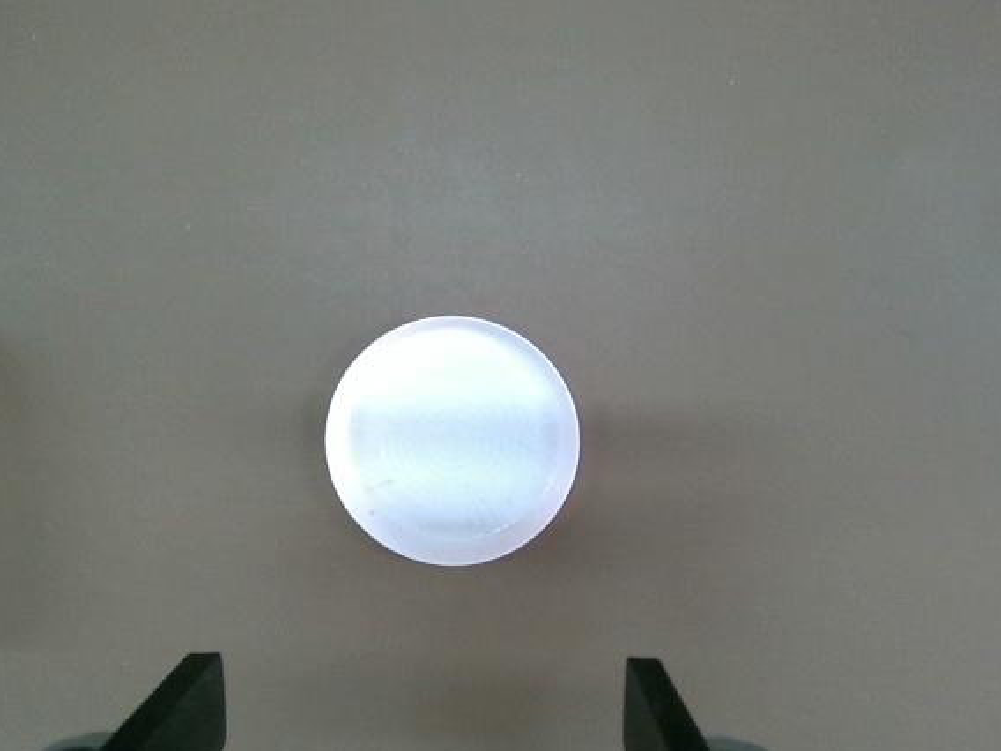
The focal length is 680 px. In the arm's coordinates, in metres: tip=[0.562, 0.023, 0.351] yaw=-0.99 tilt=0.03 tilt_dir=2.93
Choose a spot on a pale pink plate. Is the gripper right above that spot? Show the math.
Pale pink plate: at (450, 438)
Spot straight below the gripper: (468, 440)
Error right in the image ≈ -0.014 m
Error up in the image ≈ 0.003 m
Image right, in the arm's axes = (cos(yaw), sin(yaw)) = (cos(-0.99), sin(-0.99)) = (0.549, -0.836)
Image up, in the arm's axes = (-sin(yaw), cos(yaw)) = (0.836, 0.549)
Move = error right × image right + error up × image up = -0.014 × (0.549, -0.836) + 0.003 × (0.836, 0.549) = (-0.005, 0.013) m
Goal = tip + move = (0.562, 0.023) + (-0.005, 0.013) = (0.557, 0.036) m
Distance to move = √((-0.005)² + 0.013²) = 0.014 m
Lined up (within 0.02 m)? 0.014 < 0.02, so yes
